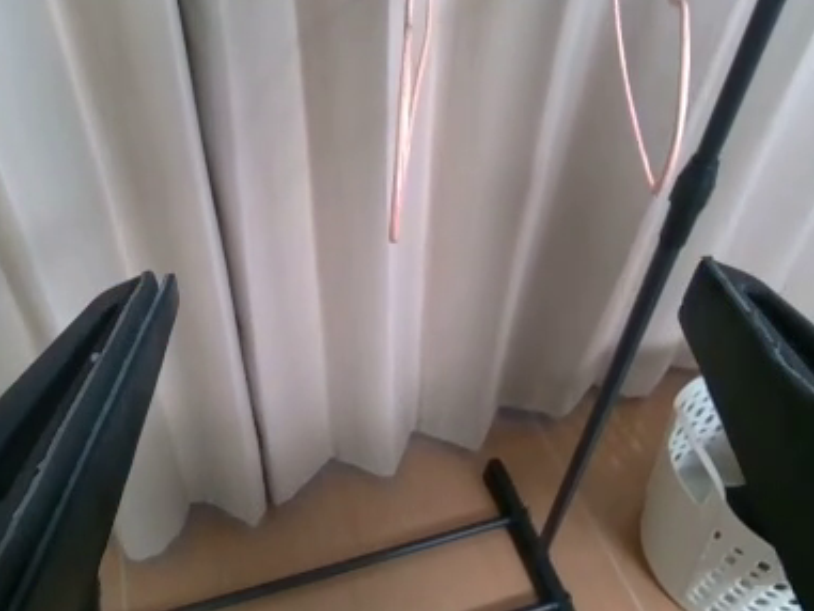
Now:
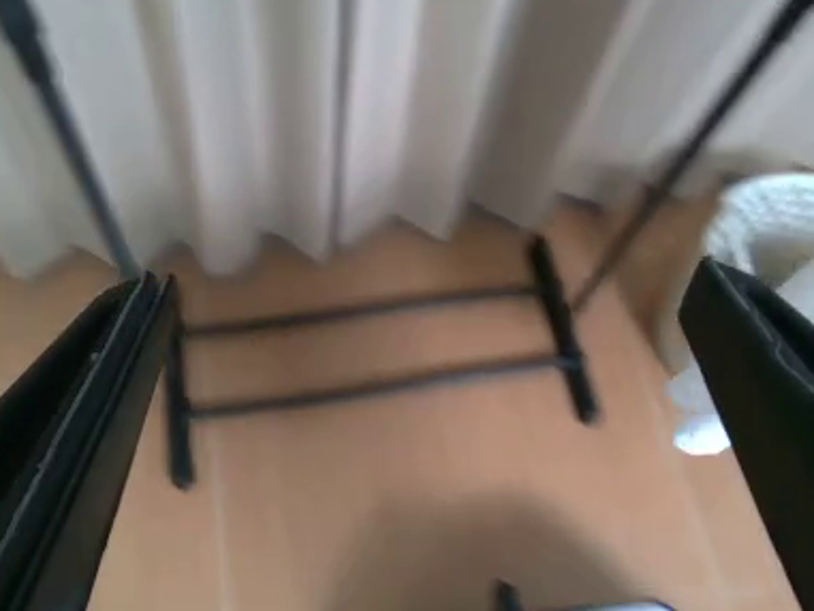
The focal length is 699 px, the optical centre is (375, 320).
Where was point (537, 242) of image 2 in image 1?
[491, 465]
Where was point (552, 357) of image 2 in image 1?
[534, 602]
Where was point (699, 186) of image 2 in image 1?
[648, 384]
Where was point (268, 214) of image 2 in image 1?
[195, 479]
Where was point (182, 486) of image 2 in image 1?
out of view
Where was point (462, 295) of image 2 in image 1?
[420, 540]
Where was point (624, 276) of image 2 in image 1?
[591, 491]
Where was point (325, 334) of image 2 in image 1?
[270, 608]
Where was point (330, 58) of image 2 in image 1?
[225, 317]
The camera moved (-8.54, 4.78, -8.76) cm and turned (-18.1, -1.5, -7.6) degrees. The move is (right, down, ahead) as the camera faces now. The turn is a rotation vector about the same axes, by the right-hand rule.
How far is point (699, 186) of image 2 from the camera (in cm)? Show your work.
Same point in image 1: (648, 384)
Lens distortion: small
Corrected for the turn = (648, 384) rotated by (18.1, 1.5, 7.6) degrees = (677, 199)
Parallax in x = 677 - 699 = -22 px
Pixels from centre = 677 - 375 = 302 px
Depth = (focal length * move right - pixels from centre * move ahead) / parallax = (699 * (-8.54) - 302 * (-8.76)) / (-22) = (-5969.46 - (-2645.52)) / (-22) = -3323.94 / (-22) = 151.1 cm
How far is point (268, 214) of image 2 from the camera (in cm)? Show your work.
Same point in image 1: (195, 479)
Lens distortion: small
Corrected for the turn = (195, 479) rotated by (18.1, 1.5, 7.6) degrees = (213, 232)
Parallax in x = 213 - 268 = -55 px
Pixels from centre = 213 - 375 = -162 px
Depth = (focal length * move right - pixels from centre * move ahead) / parallax = (699 * (-8.54) - (-162) * (-8.76)) / (-55) = (-5969.46 - 1419.12) / (-55) = -7388.58 / (-55) = 134.3 cm
